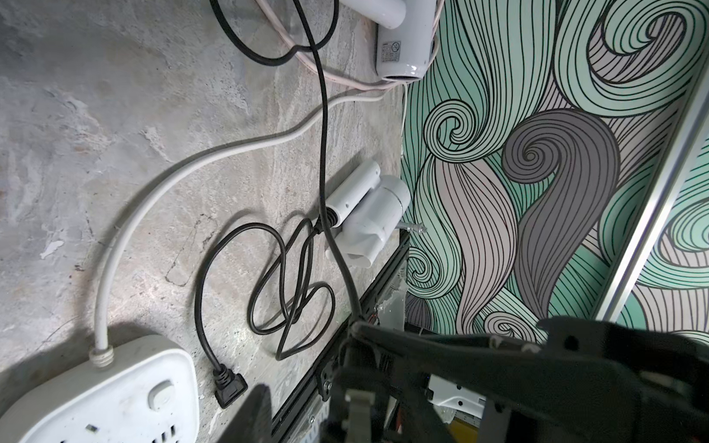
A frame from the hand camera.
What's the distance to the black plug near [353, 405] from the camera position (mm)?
91
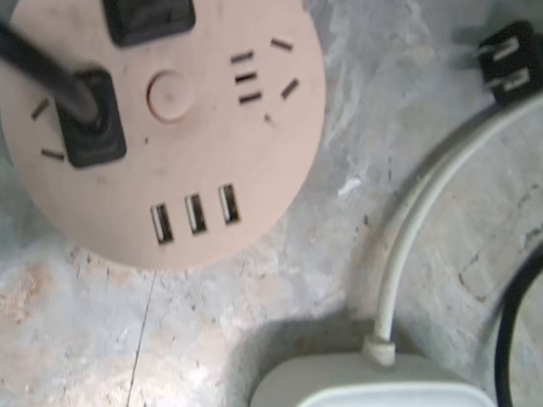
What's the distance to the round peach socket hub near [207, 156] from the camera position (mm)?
140
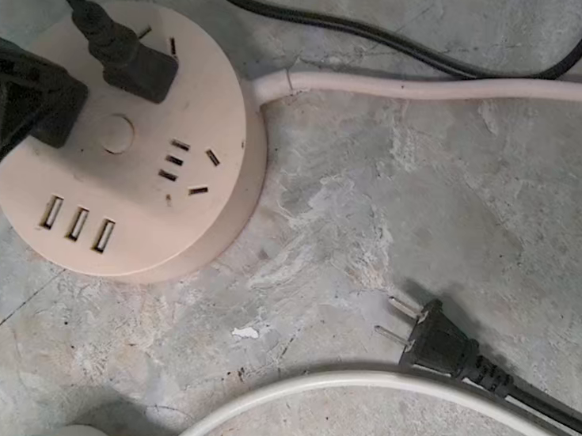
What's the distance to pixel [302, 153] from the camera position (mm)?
248
